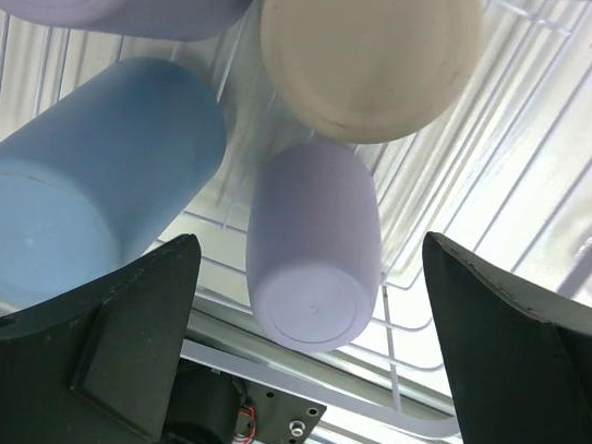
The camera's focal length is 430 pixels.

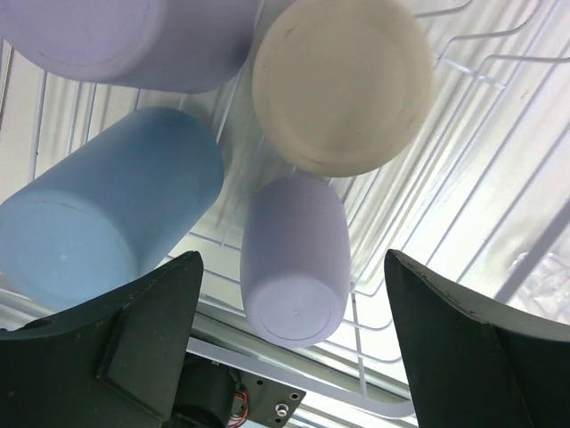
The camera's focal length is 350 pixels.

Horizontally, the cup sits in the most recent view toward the left.
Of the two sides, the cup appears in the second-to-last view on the left.
